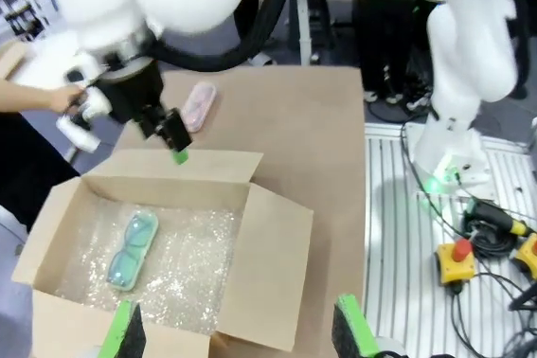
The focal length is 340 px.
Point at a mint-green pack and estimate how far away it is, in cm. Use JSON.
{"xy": [132, 250], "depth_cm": 61.7}
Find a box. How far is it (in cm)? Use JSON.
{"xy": [272, 264], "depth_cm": 49.8}
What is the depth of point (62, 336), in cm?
50.0
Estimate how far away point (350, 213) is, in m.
0.608
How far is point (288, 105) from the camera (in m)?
0.791
